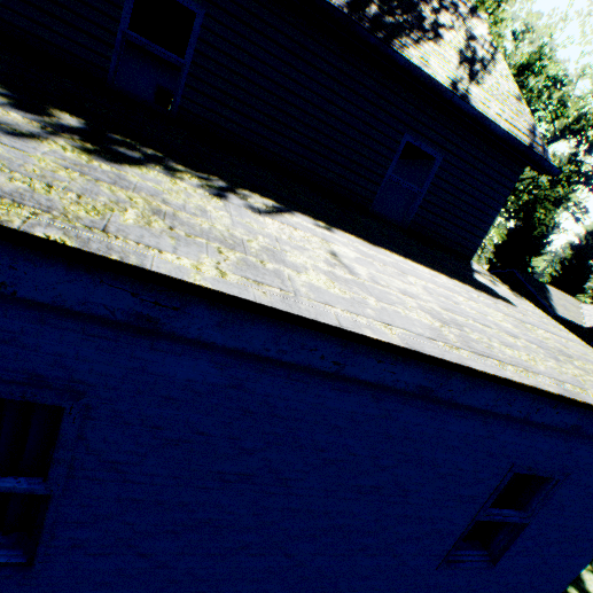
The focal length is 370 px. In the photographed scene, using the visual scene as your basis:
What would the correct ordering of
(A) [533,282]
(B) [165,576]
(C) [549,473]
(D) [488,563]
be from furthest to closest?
1. (A) [533,282]
2. (D) [488,563]
3. (C) [549,473]
4. (B) [165,576]

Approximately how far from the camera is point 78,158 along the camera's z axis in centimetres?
265

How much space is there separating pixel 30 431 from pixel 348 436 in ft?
7.38

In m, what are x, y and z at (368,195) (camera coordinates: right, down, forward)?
(1.45, -2.00, 7.63)

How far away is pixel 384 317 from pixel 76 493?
2.47 m

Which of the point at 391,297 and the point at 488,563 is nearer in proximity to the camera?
the point at 391,297

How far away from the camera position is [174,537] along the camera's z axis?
2688mm

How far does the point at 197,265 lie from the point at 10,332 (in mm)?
1018

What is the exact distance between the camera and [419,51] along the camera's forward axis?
23.8 ft

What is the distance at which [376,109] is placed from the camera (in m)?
7.10

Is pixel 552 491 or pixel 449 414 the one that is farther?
pixel 552 491

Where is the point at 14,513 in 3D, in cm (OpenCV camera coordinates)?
(-203, 157, 247)

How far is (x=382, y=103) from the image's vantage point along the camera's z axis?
7096mm

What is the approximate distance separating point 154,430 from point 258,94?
5.89 meters

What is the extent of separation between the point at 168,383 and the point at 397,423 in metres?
1.86

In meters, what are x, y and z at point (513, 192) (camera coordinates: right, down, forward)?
(8.79, -4.16, 15.54)

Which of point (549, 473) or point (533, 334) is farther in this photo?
point (533, 334)

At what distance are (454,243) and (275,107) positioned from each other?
496 centimetres

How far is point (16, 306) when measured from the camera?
1831mm

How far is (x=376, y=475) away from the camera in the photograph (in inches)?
123

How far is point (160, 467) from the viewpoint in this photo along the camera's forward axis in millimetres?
2425

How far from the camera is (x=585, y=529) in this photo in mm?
4797

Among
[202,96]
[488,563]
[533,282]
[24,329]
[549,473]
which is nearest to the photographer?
[24,329]
